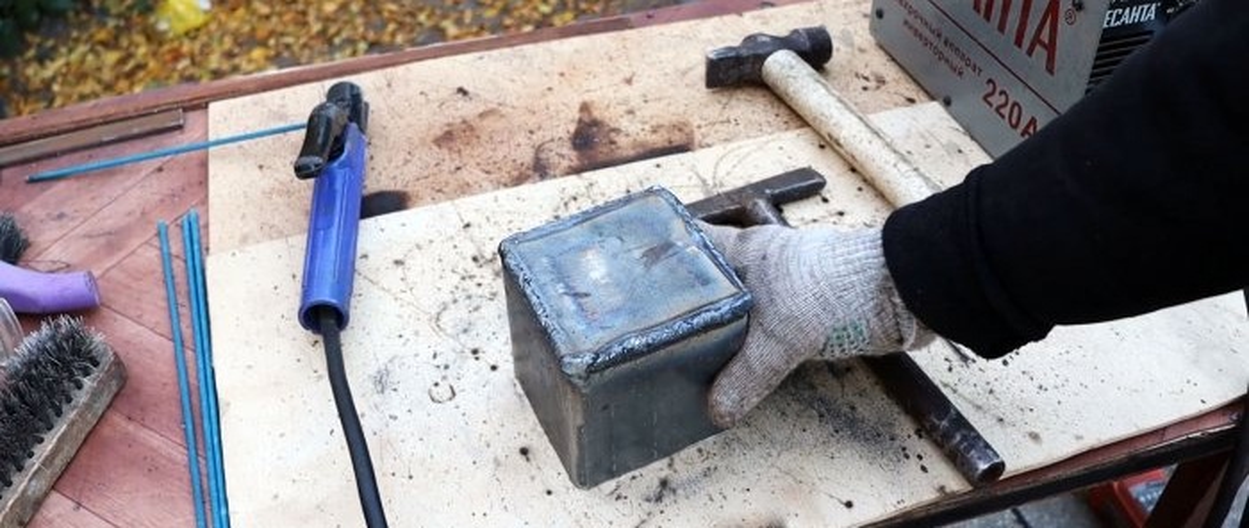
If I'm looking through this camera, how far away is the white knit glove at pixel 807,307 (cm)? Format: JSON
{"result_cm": 91.8}
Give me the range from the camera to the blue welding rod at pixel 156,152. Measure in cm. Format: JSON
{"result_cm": 115.7}
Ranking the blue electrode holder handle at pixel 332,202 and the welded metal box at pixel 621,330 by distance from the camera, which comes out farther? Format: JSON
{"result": "blue electrode holder handle"}
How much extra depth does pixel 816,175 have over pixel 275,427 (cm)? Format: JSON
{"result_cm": 16.2}
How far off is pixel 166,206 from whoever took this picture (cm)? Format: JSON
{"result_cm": 112.3}
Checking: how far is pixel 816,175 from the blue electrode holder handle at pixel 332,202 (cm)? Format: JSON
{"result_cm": 35.9}
